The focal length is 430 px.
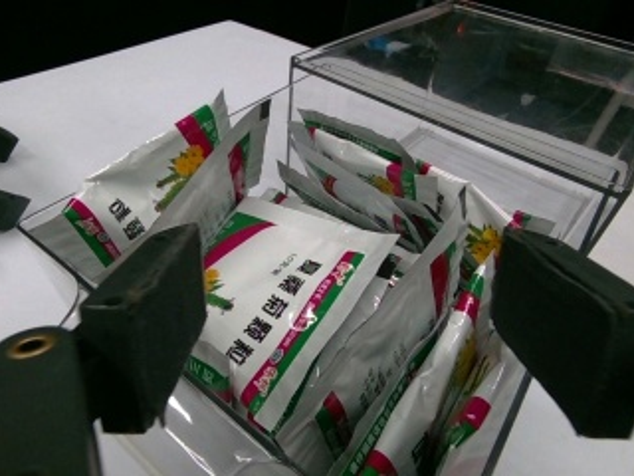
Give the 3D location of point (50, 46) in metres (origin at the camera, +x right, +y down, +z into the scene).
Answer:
(-0.640, -0.459, 1.019)

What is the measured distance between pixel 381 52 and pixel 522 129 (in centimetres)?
14.6

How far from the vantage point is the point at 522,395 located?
0.104m

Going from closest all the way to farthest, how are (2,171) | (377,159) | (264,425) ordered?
(264,425)
(377,159)
(2,171)

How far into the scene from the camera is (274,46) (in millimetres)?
524

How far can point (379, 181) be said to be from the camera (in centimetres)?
19.7

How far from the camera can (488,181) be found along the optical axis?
0.187 metres

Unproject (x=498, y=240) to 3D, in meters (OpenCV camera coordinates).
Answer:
(0.080, 0.001, 0.190)

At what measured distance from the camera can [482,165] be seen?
0.595 ft

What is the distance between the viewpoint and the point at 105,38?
44.10 inches

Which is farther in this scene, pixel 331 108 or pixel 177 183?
pixel 331 108

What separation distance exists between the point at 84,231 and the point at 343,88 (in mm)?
126

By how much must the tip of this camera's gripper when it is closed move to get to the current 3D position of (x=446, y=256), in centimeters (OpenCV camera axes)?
(2.9, -0.1, 1.1)

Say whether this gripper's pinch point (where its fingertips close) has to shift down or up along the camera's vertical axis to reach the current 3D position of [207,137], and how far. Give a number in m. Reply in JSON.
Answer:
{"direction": "up", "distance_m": 0.043}

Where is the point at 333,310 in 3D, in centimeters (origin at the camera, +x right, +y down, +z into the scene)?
(0.5, 2.2, 13.0)

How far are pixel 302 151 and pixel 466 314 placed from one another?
0.123 m

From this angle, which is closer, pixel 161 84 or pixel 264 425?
pixel 264 425

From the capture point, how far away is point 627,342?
64 millimetres

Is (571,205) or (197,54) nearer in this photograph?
(571,205)

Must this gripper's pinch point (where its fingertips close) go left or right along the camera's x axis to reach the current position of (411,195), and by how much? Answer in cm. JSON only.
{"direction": "right", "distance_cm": 3.4}

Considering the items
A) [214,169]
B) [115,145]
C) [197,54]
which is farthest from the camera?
[197,54]

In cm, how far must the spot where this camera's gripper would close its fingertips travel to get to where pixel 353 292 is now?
2.3

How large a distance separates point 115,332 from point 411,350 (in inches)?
3.24

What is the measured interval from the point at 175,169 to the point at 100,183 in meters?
0.026

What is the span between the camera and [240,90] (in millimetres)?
431

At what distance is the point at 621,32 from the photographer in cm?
147.4

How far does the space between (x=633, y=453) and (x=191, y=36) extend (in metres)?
0.561
